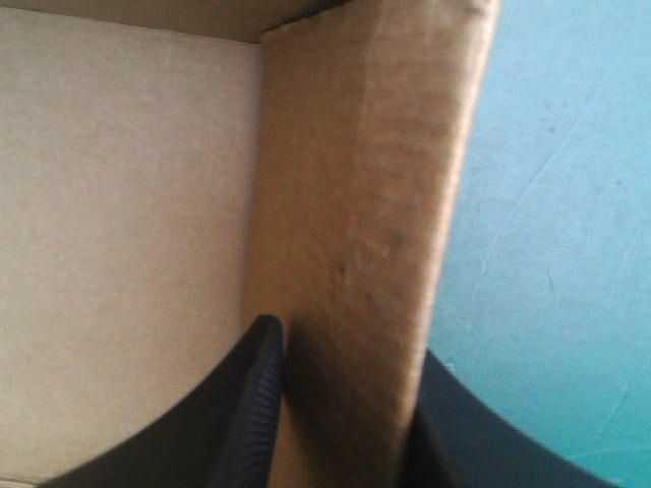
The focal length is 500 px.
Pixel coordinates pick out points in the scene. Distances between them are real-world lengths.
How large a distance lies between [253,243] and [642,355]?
149 millimetres

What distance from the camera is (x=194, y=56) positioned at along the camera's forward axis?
16.4 centimetres

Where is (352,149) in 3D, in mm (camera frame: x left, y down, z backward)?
(-5, -13, -89)

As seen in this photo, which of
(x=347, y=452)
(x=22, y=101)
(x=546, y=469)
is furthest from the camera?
(x=22, y=101)

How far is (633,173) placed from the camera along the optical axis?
175 mm

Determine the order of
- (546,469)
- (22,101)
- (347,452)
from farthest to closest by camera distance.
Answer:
1. (22,101)
2. (347,452)
3. (546,469)

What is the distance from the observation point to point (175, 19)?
0.148 m

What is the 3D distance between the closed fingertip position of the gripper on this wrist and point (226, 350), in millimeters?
73

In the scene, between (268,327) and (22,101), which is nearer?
(268,327)

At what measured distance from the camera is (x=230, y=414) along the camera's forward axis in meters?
0.077

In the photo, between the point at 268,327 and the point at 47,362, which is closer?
the point at 268,327

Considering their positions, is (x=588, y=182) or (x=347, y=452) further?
(x=588, y=182)

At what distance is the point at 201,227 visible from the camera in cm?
17.4

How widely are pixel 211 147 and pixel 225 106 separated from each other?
0.048 feet

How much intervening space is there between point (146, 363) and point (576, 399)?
161 millimetres

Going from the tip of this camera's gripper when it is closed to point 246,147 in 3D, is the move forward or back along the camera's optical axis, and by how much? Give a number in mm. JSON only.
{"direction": "forward", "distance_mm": 46}

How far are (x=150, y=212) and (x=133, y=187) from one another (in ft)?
0.033

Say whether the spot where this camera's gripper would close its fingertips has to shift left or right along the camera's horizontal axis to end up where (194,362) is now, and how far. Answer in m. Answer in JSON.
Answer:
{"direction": "left", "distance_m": 0.049}

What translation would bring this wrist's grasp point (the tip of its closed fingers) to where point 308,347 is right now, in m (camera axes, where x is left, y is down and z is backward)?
(0.005, -0.004, 0.013)

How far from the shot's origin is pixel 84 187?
17.1cm

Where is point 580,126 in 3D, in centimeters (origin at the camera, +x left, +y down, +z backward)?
(-8.7, -3.2, -17.2)

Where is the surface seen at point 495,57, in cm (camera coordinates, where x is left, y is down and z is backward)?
(-5.7, -5.4, -16.7)

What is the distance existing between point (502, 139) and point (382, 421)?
0.394 ft

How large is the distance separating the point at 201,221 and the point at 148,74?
0.051 meters

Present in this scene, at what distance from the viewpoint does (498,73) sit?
0.552 feet

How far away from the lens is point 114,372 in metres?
0.185

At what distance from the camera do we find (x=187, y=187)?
0.563 ft
